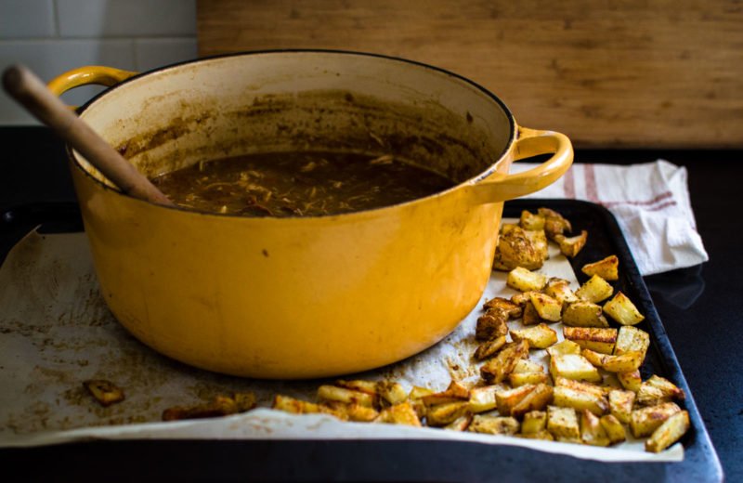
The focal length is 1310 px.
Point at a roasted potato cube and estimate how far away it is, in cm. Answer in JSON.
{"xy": [615, 360], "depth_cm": 79.8}
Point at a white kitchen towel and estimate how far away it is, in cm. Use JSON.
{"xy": [639, 208], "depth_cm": 102.3}
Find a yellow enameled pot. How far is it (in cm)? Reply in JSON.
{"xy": [302, 259], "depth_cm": 71.1}
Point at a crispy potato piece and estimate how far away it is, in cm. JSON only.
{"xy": [345, 396], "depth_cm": 75.9}
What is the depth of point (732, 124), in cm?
118.1
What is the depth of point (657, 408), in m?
0.754
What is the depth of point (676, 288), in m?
0.957
